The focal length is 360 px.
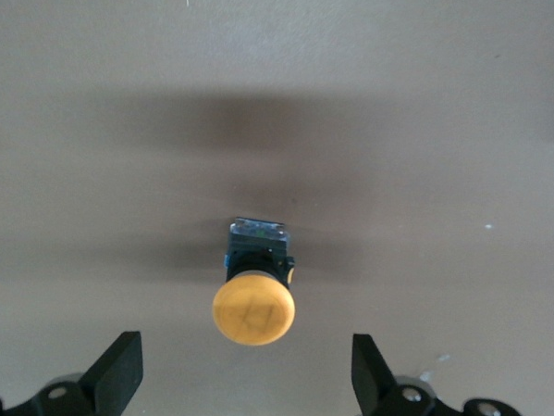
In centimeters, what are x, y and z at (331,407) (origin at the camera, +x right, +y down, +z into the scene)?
(4.5, 16.6, 29.4)

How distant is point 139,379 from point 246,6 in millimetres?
187

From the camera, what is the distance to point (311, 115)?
0.210 metres

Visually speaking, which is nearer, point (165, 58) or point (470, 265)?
point (165, 58)

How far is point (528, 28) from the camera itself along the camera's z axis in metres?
0.199

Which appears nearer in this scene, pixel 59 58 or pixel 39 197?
pixel 59 58

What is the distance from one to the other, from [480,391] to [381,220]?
18.4 cm

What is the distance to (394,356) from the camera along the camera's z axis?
27.7 cm

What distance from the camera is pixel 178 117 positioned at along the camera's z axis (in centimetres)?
20.8

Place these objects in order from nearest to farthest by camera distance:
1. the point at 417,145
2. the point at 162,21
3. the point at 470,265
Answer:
the point at 162,21 → the point at 417,145 → the point at 470,265

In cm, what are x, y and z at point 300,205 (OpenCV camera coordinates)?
(1.5, -0.2, 23.0)

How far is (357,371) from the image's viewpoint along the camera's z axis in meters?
0.138

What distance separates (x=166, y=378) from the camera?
277mm

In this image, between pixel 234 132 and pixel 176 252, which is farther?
pixel 176 252

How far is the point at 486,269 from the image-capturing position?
252mm

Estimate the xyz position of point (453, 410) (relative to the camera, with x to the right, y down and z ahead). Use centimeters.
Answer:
(5.2, 6.0, 10.4)

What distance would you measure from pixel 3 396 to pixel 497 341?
39.0 centimetres

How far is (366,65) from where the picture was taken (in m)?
0.202

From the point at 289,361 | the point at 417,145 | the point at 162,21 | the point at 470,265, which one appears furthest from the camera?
the point at 289,361

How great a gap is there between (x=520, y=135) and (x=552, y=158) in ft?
0.094

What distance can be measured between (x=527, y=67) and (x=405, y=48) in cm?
7.3

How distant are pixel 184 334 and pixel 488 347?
235 mm

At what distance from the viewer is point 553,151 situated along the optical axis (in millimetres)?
224
